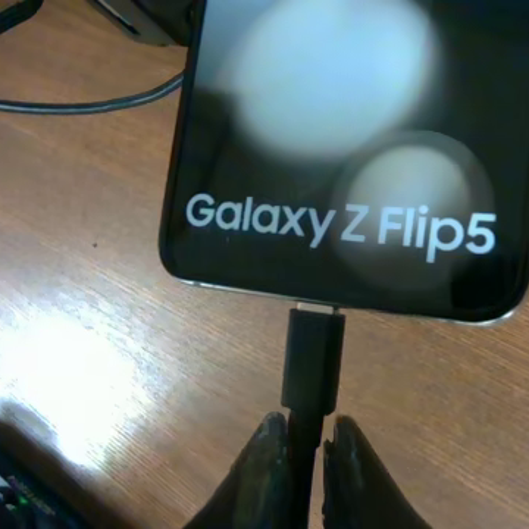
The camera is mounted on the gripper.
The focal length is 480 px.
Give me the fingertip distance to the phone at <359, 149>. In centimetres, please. 5.7 centimetres.
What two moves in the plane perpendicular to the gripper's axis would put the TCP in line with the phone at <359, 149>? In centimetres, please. 0.8 centimetres to the right, then 5.3 centimetres up.
